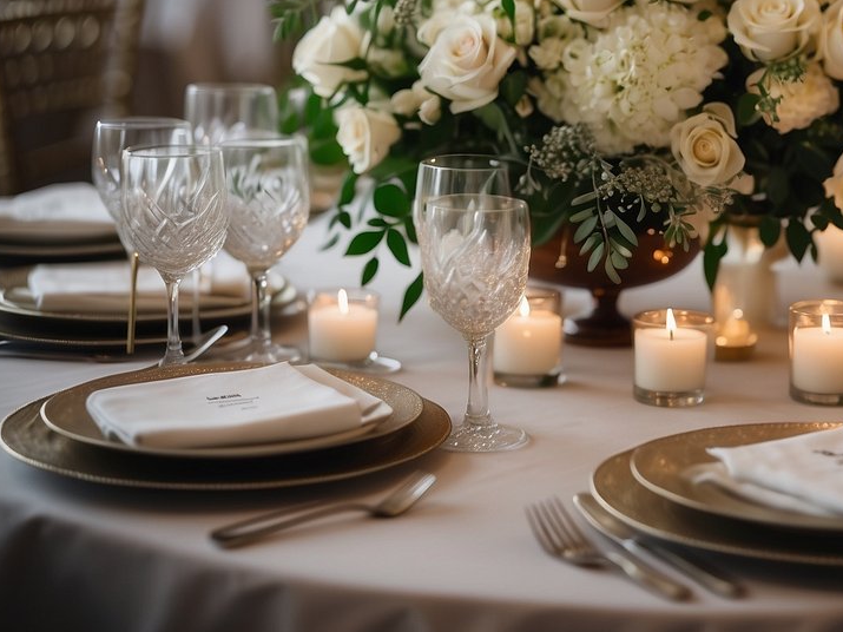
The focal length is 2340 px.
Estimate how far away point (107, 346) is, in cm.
186.7
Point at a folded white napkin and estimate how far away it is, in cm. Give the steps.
Pixel: (234, 408)
Edge pixels: (91, 414), (386, 403)
Size in the image = √((386 - 91)² + (414 - 403)²) = 295 px
Real size ≈ 20.0 cm
Distance = focal length × real size / size in the image = 2340 × 20.0 / 295 = 158.6 cm
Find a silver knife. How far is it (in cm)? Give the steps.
Pixel: (653, 548)
Edge pixels: (572, 500), (743, 596)
Size in the image = √((743 - 572)² + (596 - 500)²) = 196 px
Real size ≈ 12.3 cm
Distance = focal length × real size / size in the image = 2340 × 12.3 / 196 = 146.8 cm
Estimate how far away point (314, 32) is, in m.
1.947
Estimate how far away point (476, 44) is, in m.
1.823
